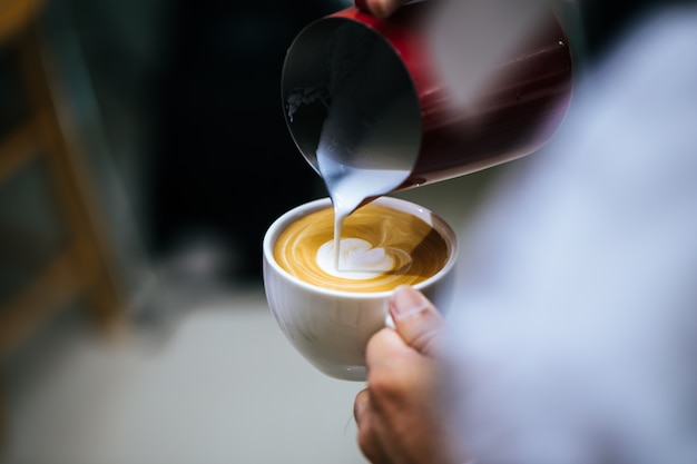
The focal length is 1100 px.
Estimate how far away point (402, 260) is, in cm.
59.2
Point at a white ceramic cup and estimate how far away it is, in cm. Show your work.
Pixel: (341, 311)
Opposite edges: (281, 328), (457, 244)
Span in pixels = sqrt((457 - 281)^2 + (328 - 244)^2) = 195 px
Actual span ≈ 9.6 cm
Depth = focal length * actual span / span in pixels = 1100 * 9.6 / 195 = 54.2 cm
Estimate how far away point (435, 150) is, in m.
0.510
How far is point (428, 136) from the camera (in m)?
0.505
